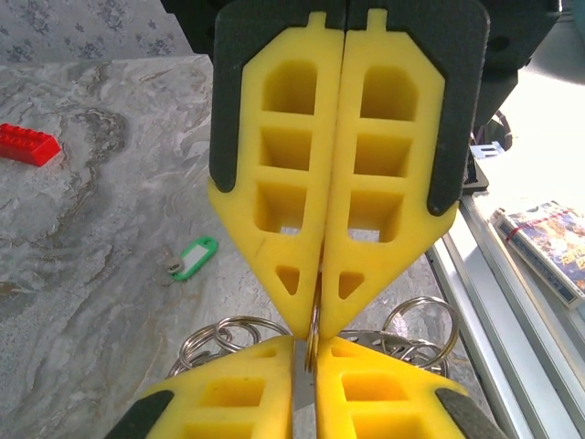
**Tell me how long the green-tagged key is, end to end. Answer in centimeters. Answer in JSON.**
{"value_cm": 4.8}

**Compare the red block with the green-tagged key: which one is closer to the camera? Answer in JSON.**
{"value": "green-tagged key"}

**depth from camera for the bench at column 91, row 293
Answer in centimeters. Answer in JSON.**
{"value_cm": 28.2}

